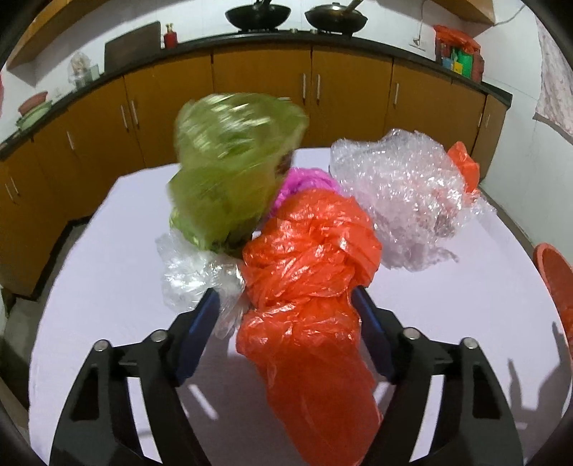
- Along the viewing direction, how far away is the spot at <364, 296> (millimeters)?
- 97 millimeters
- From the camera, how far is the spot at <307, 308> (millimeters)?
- 91 millimeters
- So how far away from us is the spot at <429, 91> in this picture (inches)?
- 30.0 inches
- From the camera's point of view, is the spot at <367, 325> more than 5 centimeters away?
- yes
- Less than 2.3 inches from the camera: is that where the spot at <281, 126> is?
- no
